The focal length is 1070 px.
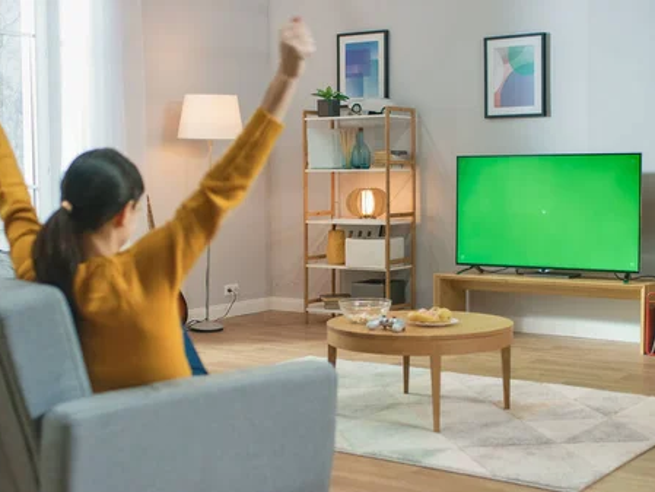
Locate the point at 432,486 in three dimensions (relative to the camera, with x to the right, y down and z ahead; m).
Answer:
(0.35, 0.79, 3.50)

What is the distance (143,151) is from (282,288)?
5.73ft

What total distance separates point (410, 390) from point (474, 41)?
2.87m

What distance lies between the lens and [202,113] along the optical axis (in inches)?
269

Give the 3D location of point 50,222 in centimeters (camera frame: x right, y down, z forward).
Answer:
(-54, -5, 209)

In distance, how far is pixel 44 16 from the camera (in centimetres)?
617

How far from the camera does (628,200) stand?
612 centimetres

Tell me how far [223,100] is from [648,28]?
8.72 ft

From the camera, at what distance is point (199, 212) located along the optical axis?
6.61 feet

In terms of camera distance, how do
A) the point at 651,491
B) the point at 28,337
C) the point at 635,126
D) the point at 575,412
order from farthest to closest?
the point at 635,126 > the point at 575,412 > the point at 651,491 > the point at 28,337

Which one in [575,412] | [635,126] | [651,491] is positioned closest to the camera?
[651,491]

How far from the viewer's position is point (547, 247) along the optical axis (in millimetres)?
6465

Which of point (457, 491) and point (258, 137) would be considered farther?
point (457, 491)

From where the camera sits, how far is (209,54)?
738 cm

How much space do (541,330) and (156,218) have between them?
2603 mm

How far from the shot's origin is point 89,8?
6.31 metres

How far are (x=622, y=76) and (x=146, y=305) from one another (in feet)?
16.1

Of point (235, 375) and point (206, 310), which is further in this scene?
point (206, 310)

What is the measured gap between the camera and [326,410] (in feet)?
7.58

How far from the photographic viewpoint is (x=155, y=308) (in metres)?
2.06

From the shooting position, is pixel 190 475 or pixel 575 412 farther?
pixel 575 412

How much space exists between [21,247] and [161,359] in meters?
0.41

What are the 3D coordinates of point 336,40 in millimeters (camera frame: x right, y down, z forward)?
(62, -1448, 7504)
